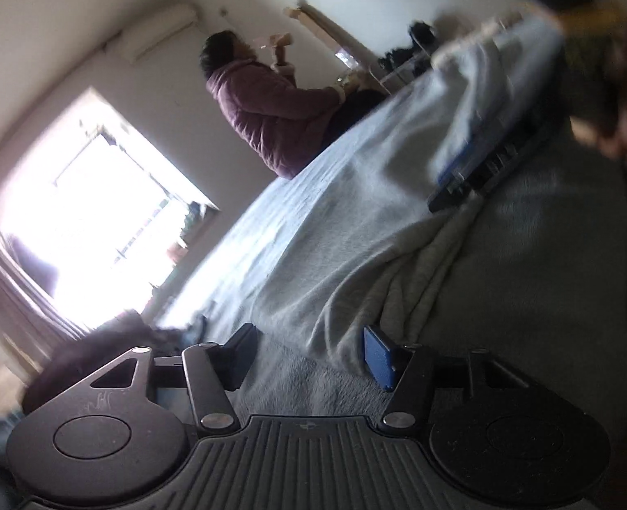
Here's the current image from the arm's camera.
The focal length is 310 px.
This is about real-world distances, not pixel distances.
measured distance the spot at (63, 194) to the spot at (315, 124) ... 8.6 feet
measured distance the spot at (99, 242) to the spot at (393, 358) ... 10.2 feet
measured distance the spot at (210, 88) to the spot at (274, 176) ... 4.6 feet
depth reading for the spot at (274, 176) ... 8.3 feet
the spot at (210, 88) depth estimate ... 3.7 feet
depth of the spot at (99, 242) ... 7.9 feet
